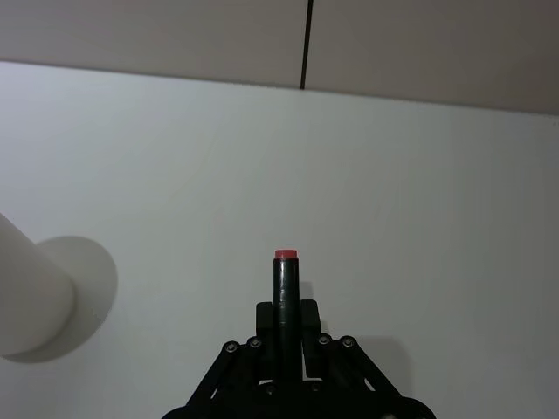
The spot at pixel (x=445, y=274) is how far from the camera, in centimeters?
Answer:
Approx. 28.3 centimeters
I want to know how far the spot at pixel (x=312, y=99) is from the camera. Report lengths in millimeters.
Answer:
Approx. 368 millimeters
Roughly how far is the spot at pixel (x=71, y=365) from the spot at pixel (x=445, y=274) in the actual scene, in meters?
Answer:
Approx. 0.292 meters
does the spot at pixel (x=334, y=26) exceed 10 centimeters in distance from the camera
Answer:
Yes
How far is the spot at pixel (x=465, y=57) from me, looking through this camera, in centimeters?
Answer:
Approx. 31.7 centimeters
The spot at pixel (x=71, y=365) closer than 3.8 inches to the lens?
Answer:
No
